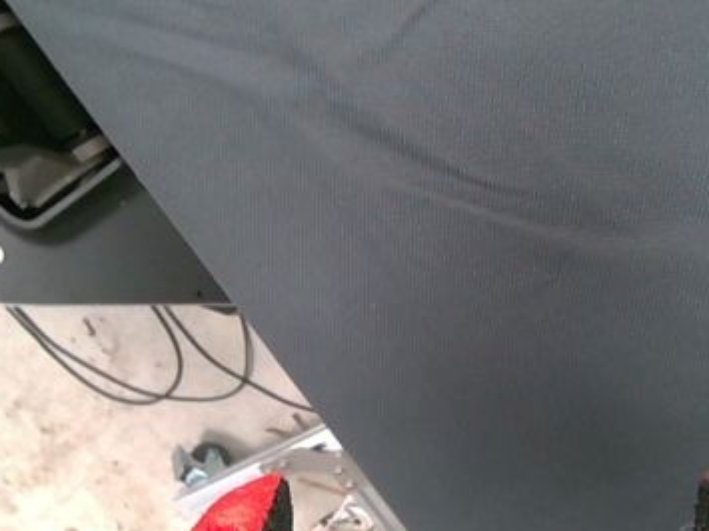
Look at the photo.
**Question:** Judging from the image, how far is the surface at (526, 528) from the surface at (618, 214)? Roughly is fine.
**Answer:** approx. 108 mm

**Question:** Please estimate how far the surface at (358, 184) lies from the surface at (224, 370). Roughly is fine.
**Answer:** approx. 1189 mm

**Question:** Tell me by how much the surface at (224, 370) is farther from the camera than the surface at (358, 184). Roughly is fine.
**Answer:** approx. 1149 mm

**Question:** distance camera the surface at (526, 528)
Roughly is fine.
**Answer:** approx. 243 mm

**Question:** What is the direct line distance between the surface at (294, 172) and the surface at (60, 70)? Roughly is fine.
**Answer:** approx. 71 mm

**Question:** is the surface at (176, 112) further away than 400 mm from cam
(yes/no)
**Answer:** no

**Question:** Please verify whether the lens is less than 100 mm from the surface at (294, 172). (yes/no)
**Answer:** no

